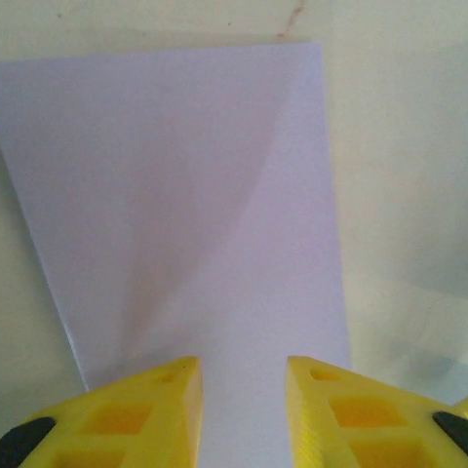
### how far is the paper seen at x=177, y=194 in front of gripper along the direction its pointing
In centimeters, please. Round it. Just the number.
2

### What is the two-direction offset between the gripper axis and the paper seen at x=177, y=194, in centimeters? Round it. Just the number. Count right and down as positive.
[-2, -4]

